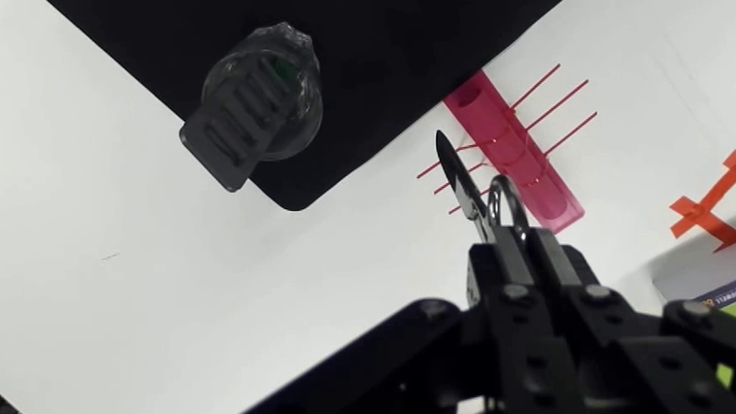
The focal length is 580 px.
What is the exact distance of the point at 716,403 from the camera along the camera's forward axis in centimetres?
8.3

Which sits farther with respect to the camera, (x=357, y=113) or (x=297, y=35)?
(x=357, y=113)

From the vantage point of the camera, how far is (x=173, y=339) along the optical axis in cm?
65.5

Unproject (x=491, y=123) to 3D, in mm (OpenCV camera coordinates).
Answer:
(111, -75, 510)

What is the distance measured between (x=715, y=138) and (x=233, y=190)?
46.7 cm

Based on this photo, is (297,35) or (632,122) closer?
(297,35)

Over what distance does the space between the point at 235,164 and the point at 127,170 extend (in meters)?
0.219

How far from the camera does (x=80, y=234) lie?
0.585 metres

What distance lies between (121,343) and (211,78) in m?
0.389

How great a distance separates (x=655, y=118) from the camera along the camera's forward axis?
0.537m

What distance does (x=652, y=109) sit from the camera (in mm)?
532

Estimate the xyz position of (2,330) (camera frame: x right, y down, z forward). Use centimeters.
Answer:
(-38.3, 13.0, 64.3)

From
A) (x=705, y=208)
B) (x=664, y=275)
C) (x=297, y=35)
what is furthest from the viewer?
(x=664, y=275)

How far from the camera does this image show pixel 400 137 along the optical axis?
540 millimetres

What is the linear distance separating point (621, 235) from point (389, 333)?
1.836ft

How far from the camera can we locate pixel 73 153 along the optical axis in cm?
54.3

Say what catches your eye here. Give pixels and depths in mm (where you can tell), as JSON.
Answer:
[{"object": "black mat", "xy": [401, 44], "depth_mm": 496}, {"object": "scissors", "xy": [456, 168]}]

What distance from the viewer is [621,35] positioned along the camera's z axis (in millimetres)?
497
